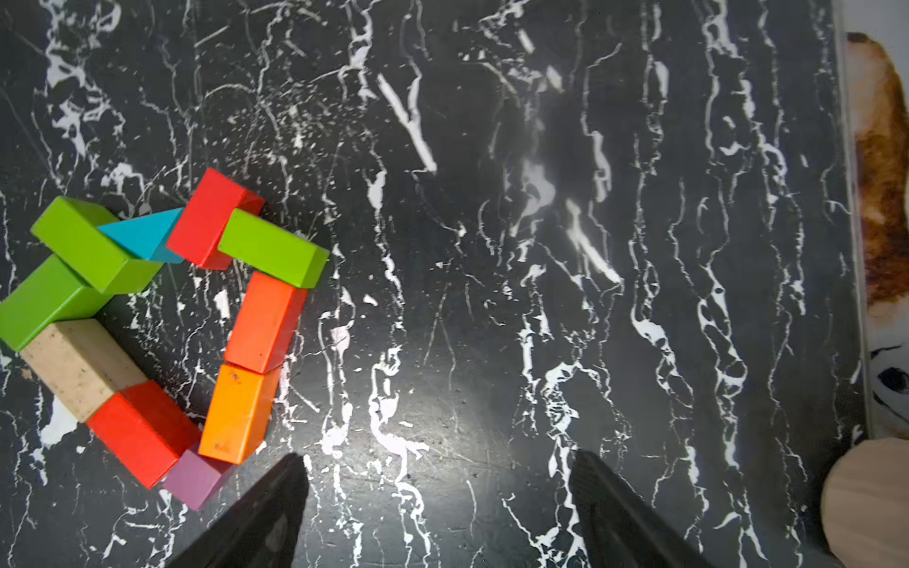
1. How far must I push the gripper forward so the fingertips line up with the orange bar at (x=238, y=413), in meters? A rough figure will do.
0.09
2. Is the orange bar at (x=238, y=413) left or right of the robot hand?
left
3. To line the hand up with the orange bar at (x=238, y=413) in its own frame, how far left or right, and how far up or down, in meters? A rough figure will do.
left 0.14 and down 0.08
